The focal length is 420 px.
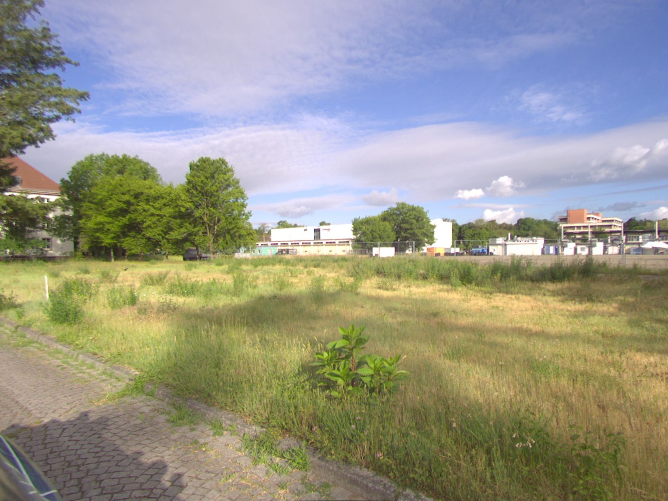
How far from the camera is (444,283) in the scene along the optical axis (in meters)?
16.1

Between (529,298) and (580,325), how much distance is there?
3820 mm

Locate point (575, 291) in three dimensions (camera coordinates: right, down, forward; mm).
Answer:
(7292, 1205, 12365)

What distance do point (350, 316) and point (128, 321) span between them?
4594mm

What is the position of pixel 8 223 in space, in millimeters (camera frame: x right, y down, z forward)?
(-34472, -2790, 45084)

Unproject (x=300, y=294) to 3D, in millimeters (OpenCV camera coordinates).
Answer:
(-1018, 1309, 12940)

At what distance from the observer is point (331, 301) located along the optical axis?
11.5 m

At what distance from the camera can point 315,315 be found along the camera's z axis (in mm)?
9797

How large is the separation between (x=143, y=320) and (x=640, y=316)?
10.2m

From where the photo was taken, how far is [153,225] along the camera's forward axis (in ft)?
167

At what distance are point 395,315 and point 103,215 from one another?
2147 inches

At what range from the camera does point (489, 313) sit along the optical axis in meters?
9.49

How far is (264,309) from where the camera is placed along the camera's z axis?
32.3 feet

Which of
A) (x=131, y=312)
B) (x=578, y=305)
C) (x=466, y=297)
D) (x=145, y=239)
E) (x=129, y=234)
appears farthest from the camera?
(x=145, y=239)

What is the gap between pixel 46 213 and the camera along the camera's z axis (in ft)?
136

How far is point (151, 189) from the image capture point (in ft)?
183

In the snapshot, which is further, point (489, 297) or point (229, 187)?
point (229, 187)

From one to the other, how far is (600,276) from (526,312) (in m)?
5.60

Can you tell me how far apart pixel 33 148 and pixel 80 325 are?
47585 millimetres

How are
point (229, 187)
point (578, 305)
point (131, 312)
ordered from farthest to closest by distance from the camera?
point (229, 187) → point (578, 305) → point (131, 312)

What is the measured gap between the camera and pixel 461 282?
45.3ft

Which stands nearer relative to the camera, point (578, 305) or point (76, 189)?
point (578, 305)
